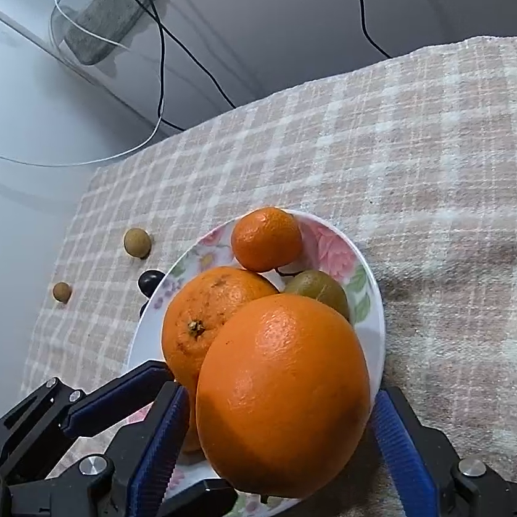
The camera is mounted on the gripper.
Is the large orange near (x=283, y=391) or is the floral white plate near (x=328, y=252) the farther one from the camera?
The floral white plate lies farther out.
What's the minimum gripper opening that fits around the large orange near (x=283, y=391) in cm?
Somewhere near 5.3 cm.
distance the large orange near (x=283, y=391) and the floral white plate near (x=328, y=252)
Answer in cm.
It's about 11.0 cm.
